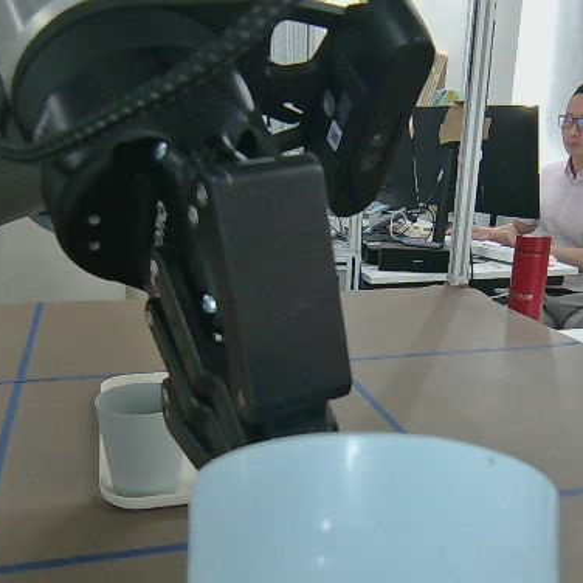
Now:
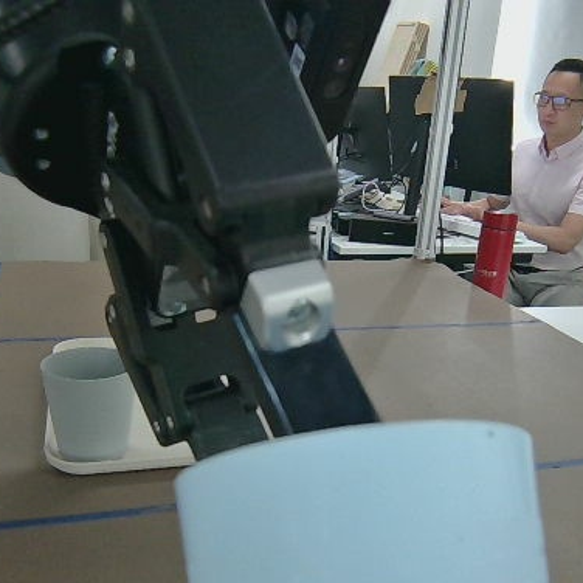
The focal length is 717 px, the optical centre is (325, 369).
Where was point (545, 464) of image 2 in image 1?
out of view
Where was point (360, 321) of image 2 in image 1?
[399, 349]
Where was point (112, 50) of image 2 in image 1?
moved
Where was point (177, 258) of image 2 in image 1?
moved
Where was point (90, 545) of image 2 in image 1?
[150, 579]
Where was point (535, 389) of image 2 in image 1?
[582, 412]
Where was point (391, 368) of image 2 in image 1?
[434, 394]
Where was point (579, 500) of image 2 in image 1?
out of view
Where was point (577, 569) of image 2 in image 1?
out of view
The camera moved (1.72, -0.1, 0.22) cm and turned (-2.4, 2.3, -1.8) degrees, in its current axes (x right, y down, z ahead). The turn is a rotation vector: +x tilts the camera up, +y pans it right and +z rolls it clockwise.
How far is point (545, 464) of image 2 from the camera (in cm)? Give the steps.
Match in image 1: out of view, so can't triangulate
Depth ≈ 66.7 cm
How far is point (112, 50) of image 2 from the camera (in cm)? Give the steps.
Match in image 1: it moved, so can't triangulate
Depth ≈ 19.0 cm
